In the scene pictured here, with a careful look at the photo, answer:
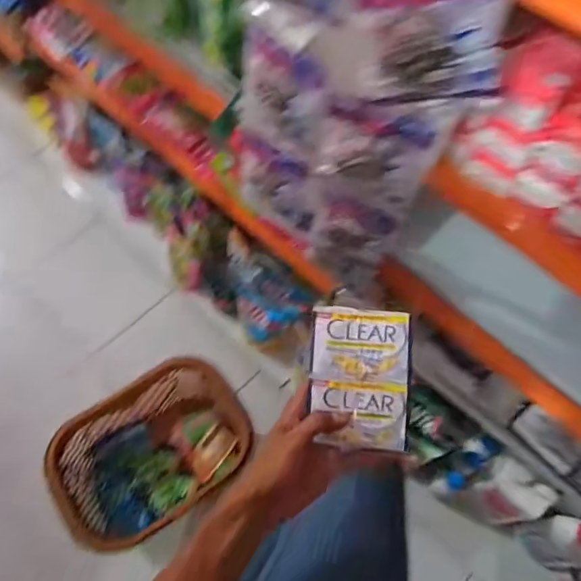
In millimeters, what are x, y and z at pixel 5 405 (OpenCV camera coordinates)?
(-676, 274, 1208)

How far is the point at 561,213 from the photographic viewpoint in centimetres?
42.8

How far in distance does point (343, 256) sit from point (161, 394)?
67.2cm

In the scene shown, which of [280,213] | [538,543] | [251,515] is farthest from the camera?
[538,543]

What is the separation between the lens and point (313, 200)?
55.3 centimetres

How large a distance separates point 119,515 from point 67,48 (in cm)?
94.7

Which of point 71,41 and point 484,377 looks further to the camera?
point 71,41

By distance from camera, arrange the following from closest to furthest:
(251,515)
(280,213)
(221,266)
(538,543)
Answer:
(251,515) → (280,213) → (538,543) → (221,266)

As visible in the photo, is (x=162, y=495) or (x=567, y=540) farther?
(x=162, y=495)

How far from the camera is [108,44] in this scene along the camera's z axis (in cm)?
93.1

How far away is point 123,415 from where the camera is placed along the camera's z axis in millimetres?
1020

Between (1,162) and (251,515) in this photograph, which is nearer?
(251,515)

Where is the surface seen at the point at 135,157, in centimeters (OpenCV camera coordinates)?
(-34.5, -29.7, 113.3)

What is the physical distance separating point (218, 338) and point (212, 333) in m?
0.020

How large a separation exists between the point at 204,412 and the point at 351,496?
1.627 ft

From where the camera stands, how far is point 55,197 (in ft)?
6.472

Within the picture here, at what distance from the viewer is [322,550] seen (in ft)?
2.093

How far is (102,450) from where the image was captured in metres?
1.002

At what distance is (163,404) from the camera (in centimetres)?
109.5

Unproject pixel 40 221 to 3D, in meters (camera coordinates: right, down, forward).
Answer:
(-0.961, -0.266, 1.952)

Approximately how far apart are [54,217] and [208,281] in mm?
1150

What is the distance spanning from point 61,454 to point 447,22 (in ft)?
3.011

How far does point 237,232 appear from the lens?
3.349 feet
